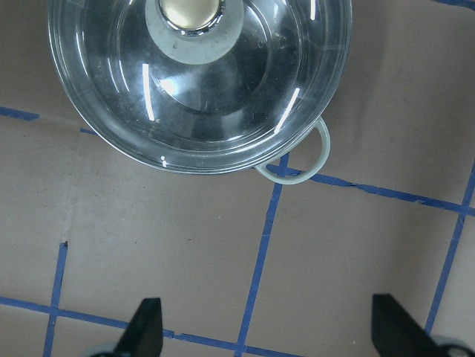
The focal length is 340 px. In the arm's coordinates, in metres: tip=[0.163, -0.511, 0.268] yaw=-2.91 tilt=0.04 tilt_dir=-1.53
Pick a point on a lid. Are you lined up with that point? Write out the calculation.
Lid: at (195, 85)
Going straight down, the gripper lands at: (248, 213)
Gap right in the image ~ -0.057 m
Gap up in the image ~ 0.149 m
Image right, in the arm's axes = (cos(yaw), sin(yaw)) = (cos(-2.91), sin(-2.91)) = (-0.973, -0.230)
Image up, in the arm's axes = (-sin(yaw), cos(yaw)) = (0.230, -0.973)
Move = gap right * image right + gap up * image up = -0.057 * (-0.973, -0.230) + 0.149 * (0.230, -0.973) = (0.090, -0.132) m
Goal = tip + move = (0.163, -0.511) + (0.090, -0.132) = (0.253, -0.643) m
Length of the move = sqrt(0.090**2 + (-0.132)**2) = 0.160 m
Lined up (within 0.02 m)? 0.160 >= 0.02, so no
